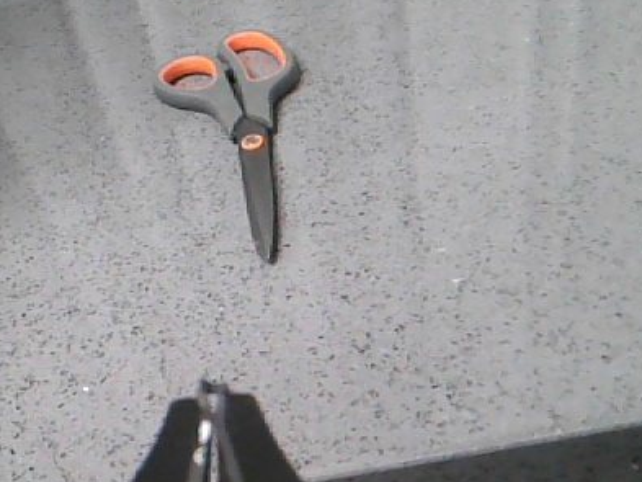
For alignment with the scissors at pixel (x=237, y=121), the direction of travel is right.
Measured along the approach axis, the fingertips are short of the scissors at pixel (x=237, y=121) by 11.7 inches.
